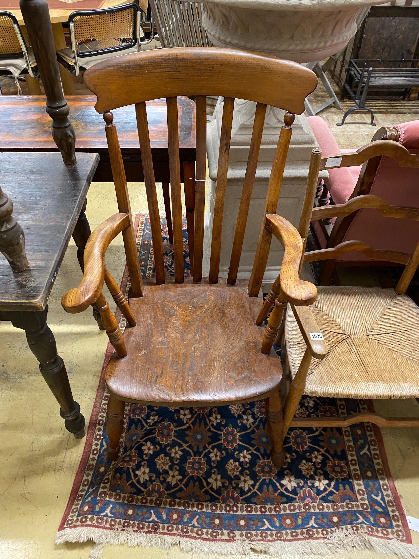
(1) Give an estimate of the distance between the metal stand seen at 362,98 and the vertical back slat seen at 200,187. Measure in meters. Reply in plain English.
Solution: Somewhere around 2.55 m.
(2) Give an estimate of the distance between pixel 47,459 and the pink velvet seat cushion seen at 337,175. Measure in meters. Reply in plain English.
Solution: Somewhere around 1.53 m.
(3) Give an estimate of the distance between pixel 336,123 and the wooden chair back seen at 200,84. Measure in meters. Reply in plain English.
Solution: Somewhere around 2.48 m.
